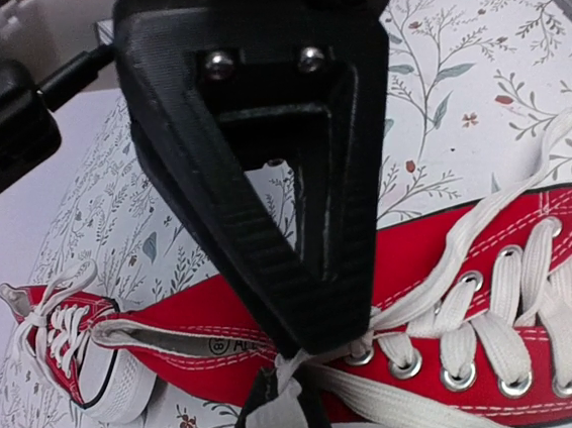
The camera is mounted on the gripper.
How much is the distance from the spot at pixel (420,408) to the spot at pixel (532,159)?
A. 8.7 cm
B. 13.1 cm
B
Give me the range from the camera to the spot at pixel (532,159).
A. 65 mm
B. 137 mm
B
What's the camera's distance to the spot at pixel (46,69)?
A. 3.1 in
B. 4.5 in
A
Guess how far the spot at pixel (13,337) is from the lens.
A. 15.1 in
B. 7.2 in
A
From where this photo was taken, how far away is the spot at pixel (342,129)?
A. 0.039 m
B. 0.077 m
B
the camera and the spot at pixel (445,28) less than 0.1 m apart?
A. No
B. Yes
A
